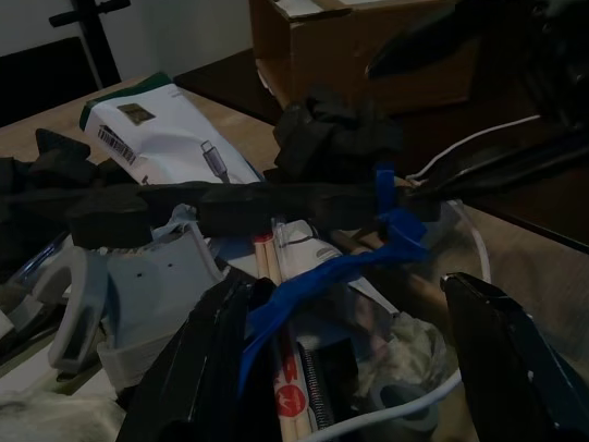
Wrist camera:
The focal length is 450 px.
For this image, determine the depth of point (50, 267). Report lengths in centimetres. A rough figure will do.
17 cm from the camera.
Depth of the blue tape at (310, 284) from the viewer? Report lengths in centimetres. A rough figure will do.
About 16 cm from the camera.
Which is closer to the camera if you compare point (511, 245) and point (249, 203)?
Pretty sure it's point (249, 203).
